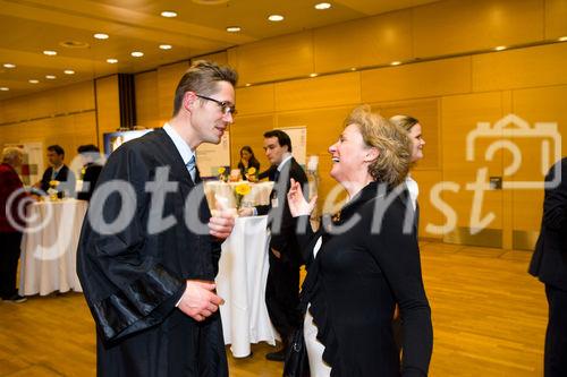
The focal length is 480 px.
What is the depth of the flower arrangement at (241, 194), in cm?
399.0
